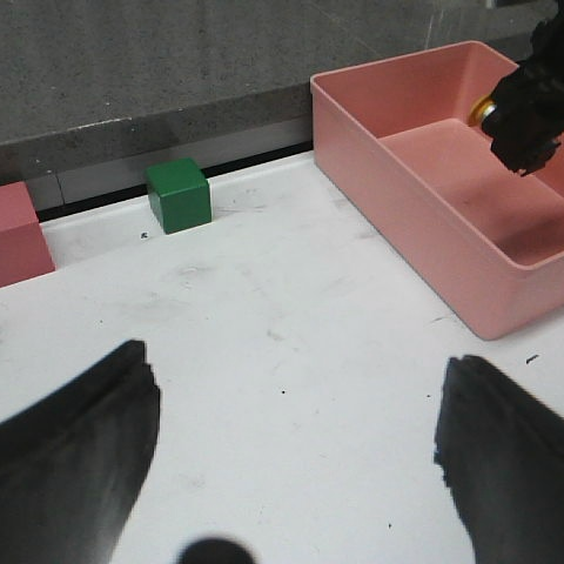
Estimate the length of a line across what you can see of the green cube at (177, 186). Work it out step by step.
Real span ≈ 6.6 cm
Opposite edges: (172, 161), (186, 228)
Span in pixels = √((186 − 172)² + (228 − 161)²) = 68 px
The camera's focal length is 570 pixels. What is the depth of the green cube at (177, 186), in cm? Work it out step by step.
Depth = focal length × real span / span in pixels = 570 × 6.6 / 68 = 55.3 cm
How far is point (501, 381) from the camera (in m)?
0.096
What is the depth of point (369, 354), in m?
0.476
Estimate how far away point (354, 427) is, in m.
0.427
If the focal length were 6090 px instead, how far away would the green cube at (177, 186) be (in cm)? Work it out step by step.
Depth = focal length × real span / span in pixels = 6090 × 6.6 / 68 = 591.1 cm
